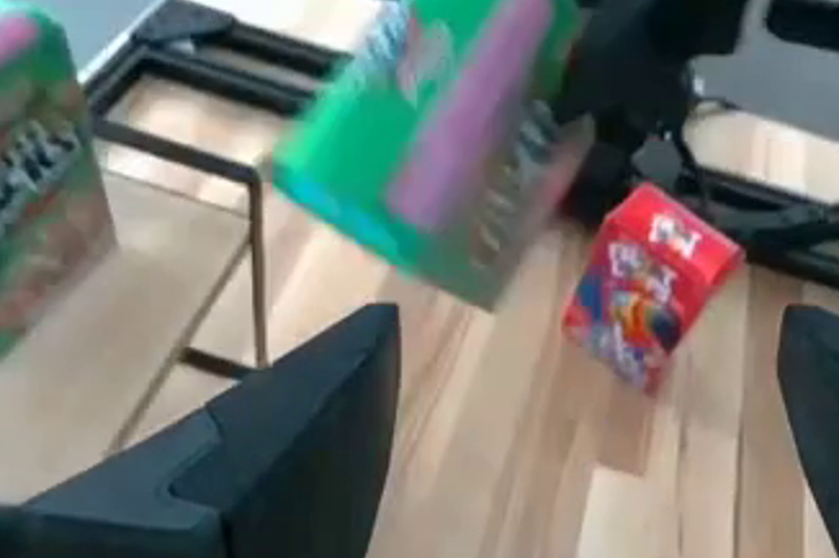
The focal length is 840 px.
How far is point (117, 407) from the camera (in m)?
0.321
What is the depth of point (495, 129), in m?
0.195
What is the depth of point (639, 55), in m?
0.233
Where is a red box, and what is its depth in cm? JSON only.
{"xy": [660, 258], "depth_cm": 47.8}
